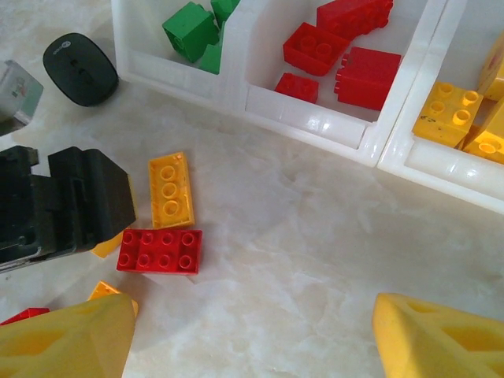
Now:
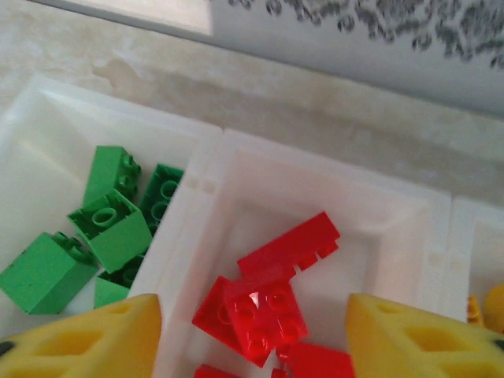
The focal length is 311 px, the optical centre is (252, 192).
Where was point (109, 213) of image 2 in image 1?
out of view
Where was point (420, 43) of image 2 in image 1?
out of view
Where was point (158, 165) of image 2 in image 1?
out of view
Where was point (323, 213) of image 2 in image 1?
out of view
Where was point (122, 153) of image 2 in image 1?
out of view
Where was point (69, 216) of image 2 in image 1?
out of view
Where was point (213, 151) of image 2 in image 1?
out of view
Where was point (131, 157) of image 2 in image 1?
out of view
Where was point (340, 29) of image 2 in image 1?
out of view
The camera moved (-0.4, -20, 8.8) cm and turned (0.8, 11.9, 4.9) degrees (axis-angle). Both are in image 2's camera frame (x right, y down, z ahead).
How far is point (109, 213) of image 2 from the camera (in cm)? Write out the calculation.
Same point in image 1: out of view, so can't triangulate
Estimated depth ≈ 18.0 cm
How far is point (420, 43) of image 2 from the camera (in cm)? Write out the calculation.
Same point in image 1: out of view, so can't triangulate
Estimated depth ≈ 23.9 cm
